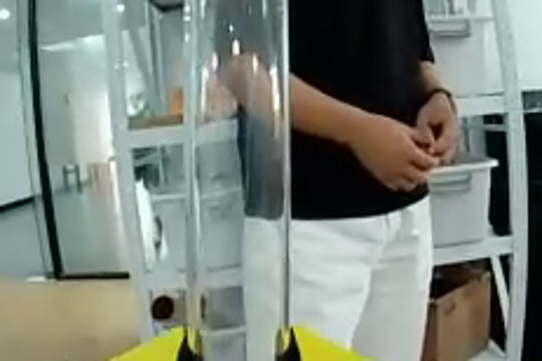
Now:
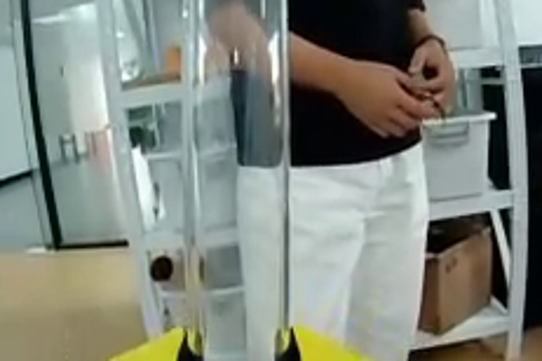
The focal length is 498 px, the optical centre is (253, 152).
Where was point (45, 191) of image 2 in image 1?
[47, 218]
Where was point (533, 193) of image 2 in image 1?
[533, 238]
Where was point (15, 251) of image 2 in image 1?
[15, 279]
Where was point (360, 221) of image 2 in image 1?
[366, 274]
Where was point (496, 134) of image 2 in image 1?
[497, 181]
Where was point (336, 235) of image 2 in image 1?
[342, 288]
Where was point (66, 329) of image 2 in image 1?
[65, 359]
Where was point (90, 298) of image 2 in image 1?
[89, 330]
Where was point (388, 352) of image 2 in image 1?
out of view
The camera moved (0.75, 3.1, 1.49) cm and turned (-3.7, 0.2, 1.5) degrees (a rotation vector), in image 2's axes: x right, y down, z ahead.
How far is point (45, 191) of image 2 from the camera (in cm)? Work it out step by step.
Same point in image 1: (47, 218)
Lens distortion: too large to triangulate
Estimated depth: about 327.9 cm
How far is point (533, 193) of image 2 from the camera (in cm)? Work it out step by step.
Same point in image 1: (533, 238)
Lens distortion: too large to triangulate
Estimated depth: about 145.2 cm
